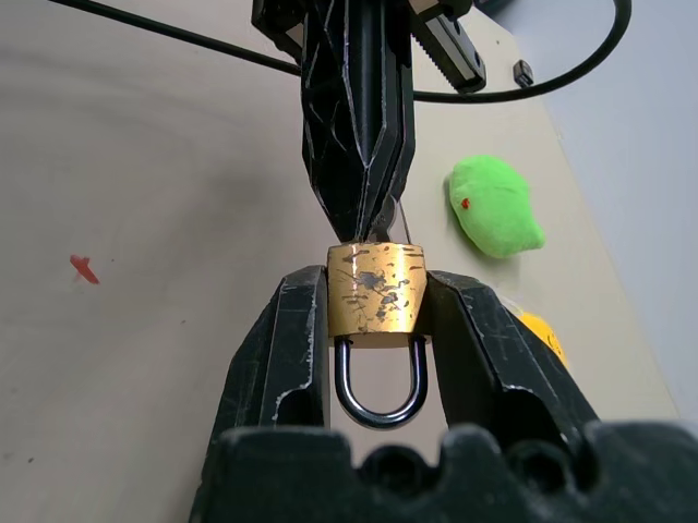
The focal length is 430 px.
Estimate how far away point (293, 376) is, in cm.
6.4
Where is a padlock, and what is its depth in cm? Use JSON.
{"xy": [376, 286], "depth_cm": 9.4}
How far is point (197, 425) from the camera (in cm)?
18.5
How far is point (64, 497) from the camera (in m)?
0.150
